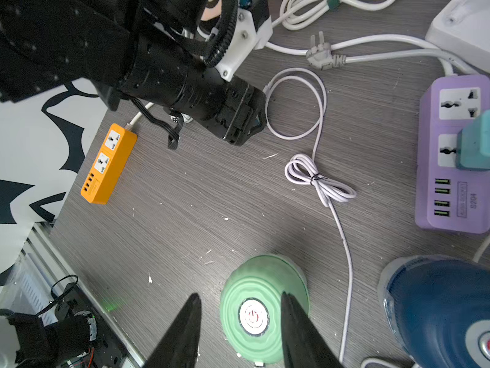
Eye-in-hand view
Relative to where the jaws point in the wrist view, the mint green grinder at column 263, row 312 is 8.6 cm down.
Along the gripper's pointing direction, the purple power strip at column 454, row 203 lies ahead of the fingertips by 11.8 cm.
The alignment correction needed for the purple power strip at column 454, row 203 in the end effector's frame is 21.1 cm right and 2.0 cm down.
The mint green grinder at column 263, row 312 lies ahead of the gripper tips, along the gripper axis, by 5.3 cm.
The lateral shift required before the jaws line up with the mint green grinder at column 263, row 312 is 1.6 cm right.
